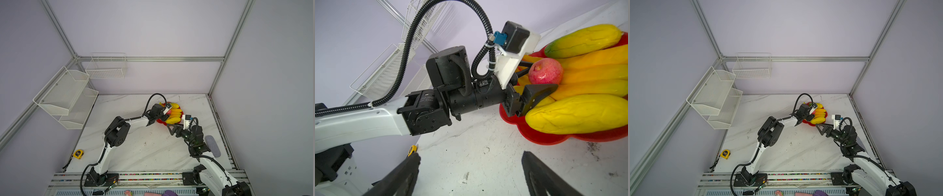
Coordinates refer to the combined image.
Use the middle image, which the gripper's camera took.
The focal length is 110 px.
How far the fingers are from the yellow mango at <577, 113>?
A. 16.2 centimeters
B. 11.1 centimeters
A
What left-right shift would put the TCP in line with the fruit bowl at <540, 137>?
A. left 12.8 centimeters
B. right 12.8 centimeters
B
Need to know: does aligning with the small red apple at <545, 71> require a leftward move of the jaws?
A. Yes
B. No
B
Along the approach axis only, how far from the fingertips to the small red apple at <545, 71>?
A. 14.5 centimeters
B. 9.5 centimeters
A
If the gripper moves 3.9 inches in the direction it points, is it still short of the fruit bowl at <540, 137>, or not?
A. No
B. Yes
A
